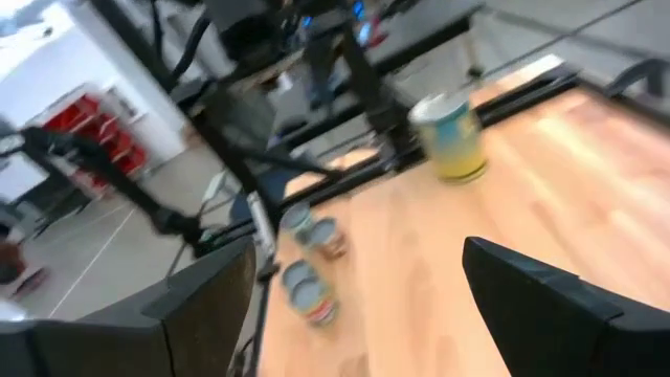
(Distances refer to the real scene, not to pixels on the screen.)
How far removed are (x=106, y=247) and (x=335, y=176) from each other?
3.743 m

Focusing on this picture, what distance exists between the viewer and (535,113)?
2.269 ft

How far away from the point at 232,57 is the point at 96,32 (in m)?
5.768

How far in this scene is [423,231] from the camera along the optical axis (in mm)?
391

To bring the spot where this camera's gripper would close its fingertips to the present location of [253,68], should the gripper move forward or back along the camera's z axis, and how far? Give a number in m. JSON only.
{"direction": "forward", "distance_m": 0.228}

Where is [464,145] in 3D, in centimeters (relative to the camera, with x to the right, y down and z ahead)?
(15.1, -5.3, 38.8)

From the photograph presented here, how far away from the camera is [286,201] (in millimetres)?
897

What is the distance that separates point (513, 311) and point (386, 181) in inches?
16.63

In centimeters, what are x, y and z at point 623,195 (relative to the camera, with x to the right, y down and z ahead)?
(40.2, 0.5, 46.4)

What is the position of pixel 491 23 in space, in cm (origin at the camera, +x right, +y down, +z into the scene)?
(160.1, -169.1, 339.0)

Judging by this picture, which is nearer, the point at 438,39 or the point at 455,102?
the point at 455,102

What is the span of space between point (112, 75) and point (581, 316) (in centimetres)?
611.8

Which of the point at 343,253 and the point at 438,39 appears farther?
the point at 438,39

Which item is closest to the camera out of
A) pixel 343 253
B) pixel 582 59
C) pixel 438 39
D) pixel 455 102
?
pixel 455 102

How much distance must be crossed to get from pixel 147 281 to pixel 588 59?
3.548m

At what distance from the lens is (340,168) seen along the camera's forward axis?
0.915 m

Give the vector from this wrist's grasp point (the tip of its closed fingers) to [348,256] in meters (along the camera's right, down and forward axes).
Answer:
(0.019, 0.104, 0.537)

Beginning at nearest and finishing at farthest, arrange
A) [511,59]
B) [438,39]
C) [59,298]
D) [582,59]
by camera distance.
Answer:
[438,39] → [582,59] → [511,59] → [59,298]

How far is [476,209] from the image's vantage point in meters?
0.377

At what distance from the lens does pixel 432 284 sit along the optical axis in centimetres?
33.3

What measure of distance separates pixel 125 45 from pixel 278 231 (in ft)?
1.648

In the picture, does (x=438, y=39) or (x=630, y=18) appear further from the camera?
(x=630, y=18)

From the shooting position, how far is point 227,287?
3.30 inches

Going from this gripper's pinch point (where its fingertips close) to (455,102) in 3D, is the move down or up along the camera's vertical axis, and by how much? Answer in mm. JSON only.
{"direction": "up", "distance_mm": 120}

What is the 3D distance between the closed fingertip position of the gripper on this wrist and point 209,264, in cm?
4.8

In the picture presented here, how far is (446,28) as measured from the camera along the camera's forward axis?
985 mm

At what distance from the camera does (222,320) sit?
0.267 ft
